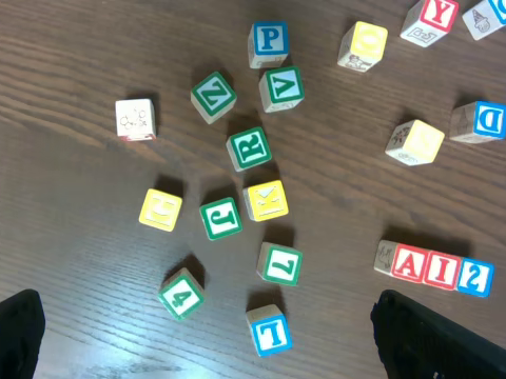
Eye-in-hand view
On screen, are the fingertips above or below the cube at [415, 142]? Below
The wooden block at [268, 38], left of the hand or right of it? right
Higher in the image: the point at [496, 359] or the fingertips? The fingertips
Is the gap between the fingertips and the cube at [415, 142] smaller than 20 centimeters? No
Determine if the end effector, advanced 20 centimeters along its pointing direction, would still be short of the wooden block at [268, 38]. Yes
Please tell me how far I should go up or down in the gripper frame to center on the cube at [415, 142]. Down by 2.2 centimeters
